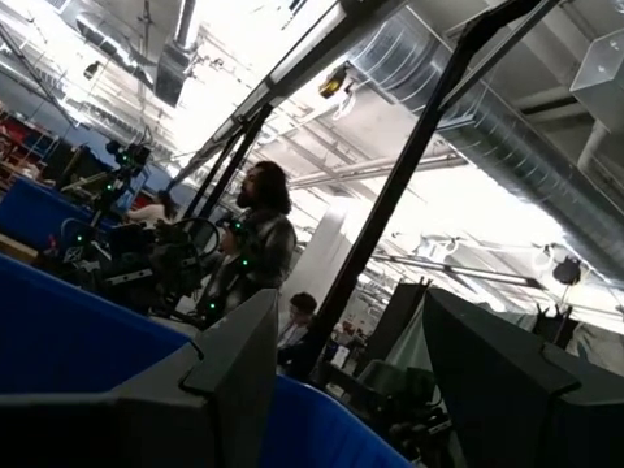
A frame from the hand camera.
<question>Tell me by how much the point at (579, 339) is farther from the camera than the point at (76, 404).</question>
<answer>2.186m</answer>
<question>Give the 3D distance separating the point at (455, 325) and the point at (76, 404).</question>
<answer>0.072m</answer>
<question>Please identify which of the point at (43, 204) and the point at (596, 388) is nearest the camera.</question>
<answer>the point at (596, 388)</answer>
<question>camera to the point at (456, 356) distance pls</question>
<answer>0.087m</answer>
<question>How far would I have to move to get from the point at (579, 339) to the point at (589, 78) in a straight line?</question>
<answer>1.358m</answer>
